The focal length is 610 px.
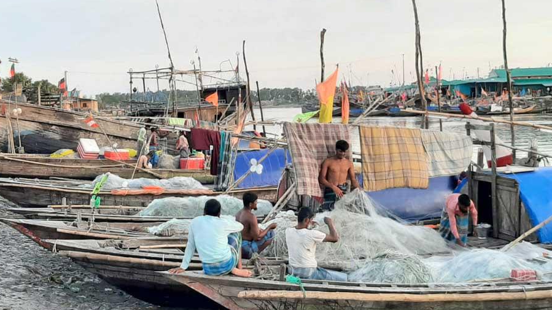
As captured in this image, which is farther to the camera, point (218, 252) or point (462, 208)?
point (462, 208)

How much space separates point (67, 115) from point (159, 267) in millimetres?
14468

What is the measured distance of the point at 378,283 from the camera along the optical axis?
6660 mm

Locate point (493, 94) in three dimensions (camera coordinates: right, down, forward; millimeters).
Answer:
(22997, -6486, 65977)

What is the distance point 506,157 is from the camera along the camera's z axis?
35.4 ft

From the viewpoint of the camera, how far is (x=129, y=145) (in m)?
21.2

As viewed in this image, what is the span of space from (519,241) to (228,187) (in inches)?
241

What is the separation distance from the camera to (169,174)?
15868mm

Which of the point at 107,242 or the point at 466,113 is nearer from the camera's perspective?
the point at 107,242

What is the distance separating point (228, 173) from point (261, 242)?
16.7 feet

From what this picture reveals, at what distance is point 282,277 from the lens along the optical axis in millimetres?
6466

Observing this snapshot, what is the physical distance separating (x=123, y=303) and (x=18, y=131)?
46.0 ft

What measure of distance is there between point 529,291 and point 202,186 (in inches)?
321

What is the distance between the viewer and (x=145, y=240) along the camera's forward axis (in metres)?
8.60

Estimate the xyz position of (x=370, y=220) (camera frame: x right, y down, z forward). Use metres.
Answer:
(1.20, 0.84, 7.86)

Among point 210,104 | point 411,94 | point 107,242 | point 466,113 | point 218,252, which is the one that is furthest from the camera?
point 411,94

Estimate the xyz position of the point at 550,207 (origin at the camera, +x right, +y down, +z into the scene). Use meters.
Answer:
(3.77, 0.72, 8.64)

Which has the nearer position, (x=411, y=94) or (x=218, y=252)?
(x=218, y=252)

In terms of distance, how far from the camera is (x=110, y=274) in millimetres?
7706

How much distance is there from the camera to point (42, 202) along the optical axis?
13.0 m

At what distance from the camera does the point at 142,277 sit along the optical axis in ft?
24.9

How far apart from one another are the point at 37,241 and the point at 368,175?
15.8 ft

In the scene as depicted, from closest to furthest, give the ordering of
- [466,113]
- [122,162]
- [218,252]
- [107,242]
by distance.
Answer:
[218,252] → [107,242] → [466,113] → [122,162]
